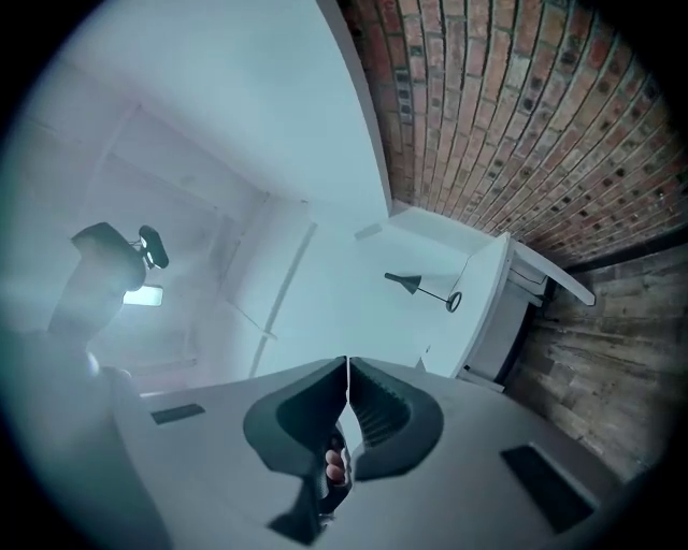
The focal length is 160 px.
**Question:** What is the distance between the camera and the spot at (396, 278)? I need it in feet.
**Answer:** 3.4

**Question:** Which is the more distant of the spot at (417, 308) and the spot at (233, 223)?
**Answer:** spot at (233, 223)

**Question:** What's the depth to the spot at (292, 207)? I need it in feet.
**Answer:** 5.0

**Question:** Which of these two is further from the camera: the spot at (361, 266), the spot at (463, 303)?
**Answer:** spot at (361, 266)

